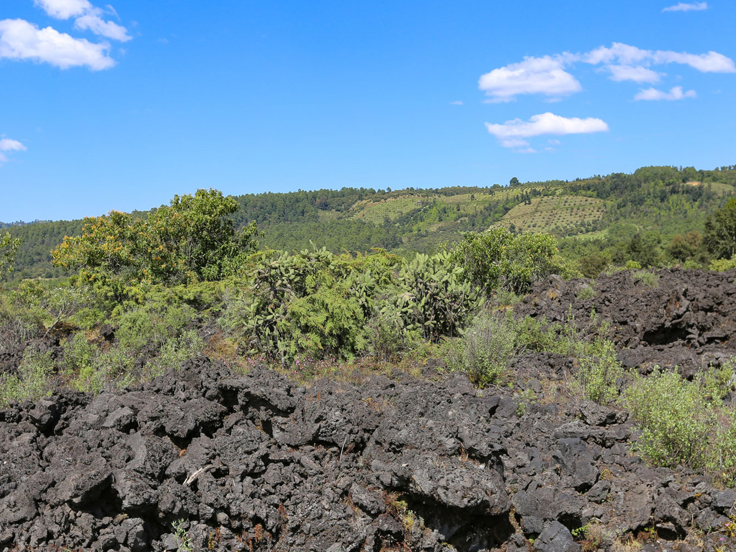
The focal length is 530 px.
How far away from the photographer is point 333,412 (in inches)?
214

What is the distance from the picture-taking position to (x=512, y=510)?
5.01m

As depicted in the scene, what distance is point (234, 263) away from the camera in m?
18.4

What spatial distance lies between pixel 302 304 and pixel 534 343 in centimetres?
462

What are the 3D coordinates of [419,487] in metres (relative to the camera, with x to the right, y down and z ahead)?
(0.43, 1.79, 4.58)

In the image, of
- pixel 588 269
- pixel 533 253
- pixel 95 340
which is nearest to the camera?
pixel 95 340

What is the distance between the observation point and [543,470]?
17.6 feet

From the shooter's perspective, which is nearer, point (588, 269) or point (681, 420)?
point (681, 420)

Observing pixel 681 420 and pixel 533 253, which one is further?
pixel 533 253

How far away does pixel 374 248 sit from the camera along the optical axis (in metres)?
14.0

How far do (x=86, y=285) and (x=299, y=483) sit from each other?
44.7 feet

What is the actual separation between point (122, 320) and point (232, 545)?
8686mm

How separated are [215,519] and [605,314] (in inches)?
395

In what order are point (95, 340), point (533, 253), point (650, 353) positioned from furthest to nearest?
point (533, 253)
point (95, 340)
point (650, 353)

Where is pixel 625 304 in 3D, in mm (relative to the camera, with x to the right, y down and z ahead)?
(5495, 615, 12050)

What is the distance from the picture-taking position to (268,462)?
4949mm

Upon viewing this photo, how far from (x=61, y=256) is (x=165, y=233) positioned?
11.2 feet

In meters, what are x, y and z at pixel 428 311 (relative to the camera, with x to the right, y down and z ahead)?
(1.20, 0.72, 11.02)

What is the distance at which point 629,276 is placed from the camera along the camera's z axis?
14413 millimetres

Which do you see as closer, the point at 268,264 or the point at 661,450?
the point at 661,450

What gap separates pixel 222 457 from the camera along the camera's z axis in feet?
15.9

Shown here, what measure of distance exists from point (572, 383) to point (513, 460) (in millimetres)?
2849

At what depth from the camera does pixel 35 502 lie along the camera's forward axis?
402cm
